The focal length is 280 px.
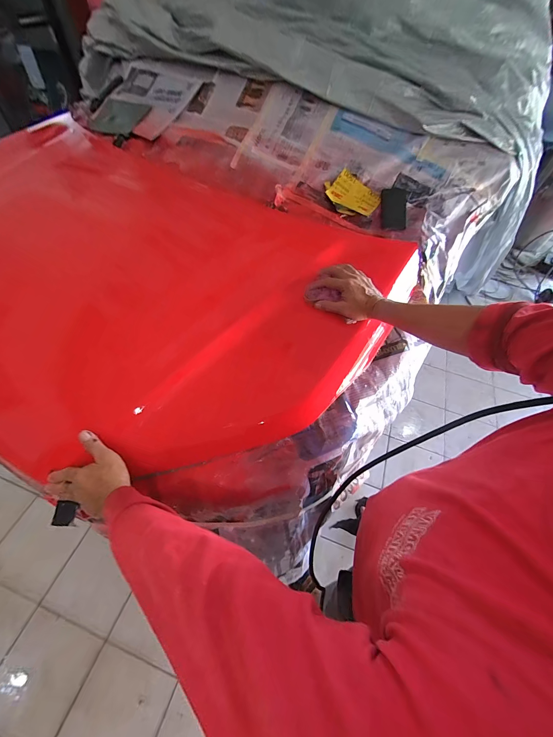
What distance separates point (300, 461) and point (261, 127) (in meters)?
0.937

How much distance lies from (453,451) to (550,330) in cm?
135.3

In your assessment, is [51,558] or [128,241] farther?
[51,558]

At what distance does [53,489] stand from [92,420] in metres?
0.129

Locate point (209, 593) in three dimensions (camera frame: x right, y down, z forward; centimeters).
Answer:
(-6.5, 22.0, 27.4)

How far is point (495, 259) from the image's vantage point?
124.4 centimetres

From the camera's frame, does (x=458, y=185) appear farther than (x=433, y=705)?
Yes

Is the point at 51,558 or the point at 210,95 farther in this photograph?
the point at 51,558

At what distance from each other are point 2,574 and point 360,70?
2.103 m

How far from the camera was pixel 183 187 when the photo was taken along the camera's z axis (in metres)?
0.800

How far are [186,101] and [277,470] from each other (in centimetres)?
116.3

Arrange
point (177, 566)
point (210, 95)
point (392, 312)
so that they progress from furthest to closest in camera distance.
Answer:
point (210, 95) → point (392, 312) → point (177, 566)

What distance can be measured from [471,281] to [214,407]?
5.442 feet

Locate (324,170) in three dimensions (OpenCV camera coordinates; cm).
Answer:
(13.9, -57.2, 81.3)

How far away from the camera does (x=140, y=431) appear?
52.0cm

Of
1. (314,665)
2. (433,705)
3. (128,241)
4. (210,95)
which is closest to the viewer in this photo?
(433,705)

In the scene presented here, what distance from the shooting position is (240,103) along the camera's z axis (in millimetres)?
866

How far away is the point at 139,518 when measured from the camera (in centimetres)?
38.2

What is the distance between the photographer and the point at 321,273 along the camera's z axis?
650 millimetres

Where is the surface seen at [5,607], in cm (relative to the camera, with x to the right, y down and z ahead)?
(-100.5, 88.3, 103.9)

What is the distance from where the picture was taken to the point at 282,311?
621mm

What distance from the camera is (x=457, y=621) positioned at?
0.504 ft

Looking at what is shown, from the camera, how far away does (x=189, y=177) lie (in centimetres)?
83.3
